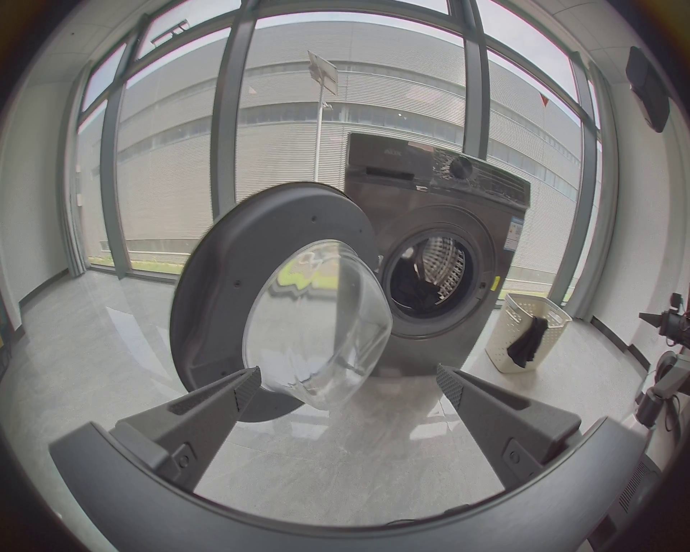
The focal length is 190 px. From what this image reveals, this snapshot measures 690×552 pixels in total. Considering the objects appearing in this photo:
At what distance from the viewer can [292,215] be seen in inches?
8.53

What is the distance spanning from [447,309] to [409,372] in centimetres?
31.9

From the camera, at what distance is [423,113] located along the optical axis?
80.7 centimetres

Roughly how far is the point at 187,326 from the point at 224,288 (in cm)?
6.0

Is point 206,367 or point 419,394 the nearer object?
point 206,367

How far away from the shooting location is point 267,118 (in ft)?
2.777

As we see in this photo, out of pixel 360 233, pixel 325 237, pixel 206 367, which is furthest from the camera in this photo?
pixel 360 233

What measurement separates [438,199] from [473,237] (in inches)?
6.62

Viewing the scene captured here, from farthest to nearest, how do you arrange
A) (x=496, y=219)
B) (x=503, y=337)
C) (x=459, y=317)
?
(x=503, y=337), (x=459, y=317), (x=496, y=219)

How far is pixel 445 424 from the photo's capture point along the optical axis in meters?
0.527

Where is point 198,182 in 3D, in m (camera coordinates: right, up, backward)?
(-0.946, 0.608, -0.937)

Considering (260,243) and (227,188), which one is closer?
(260,243)

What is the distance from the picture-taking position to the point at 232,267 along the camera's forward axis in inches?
6.93

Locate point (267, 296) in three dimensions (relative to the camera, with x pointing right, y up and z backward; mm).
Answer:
(-97, -25, -225)

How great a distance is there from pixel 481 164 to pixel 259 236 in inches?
22.63

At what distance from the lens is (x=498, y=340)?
77.2cm

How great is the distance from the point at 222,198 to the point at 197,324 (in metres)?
1.082

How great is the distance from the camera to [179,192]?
3.149ft

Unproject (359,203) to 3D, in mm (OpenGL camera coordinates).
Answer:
(37, 183, -451)

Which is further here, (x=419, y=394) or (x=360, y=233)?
(x=419, y=394)

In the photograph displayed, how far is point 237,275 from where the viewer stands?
18.3 centimetres

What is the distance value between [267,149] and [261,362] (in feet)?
3.833

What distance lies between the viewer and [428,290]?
0.650 meters
